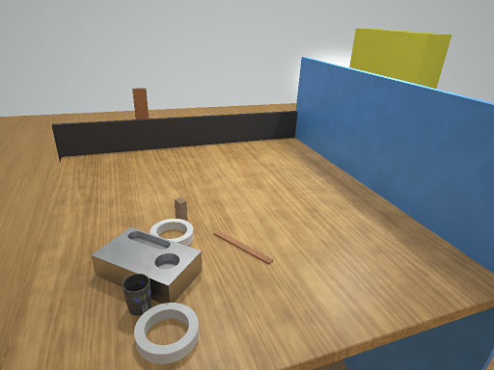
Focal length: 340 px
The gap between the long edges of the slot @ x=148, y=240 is 3.3 cm.
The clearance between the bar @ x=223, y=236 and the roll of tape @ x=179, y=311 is 22.2 cm.
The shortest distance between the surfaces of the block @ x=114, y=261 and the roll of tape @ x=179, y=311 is 1.1 cm.
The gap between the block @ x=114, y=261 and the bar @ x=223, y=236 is 11.7 cm.
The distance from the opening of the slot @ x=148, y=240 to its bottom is 1.4 cm.
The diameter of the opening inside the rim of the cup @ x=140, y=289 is 4.5 cm.
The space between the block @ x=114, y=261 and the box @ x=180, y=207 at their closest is 13.8 cm.
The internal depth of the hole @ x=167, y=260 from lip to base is 2.0 cm.
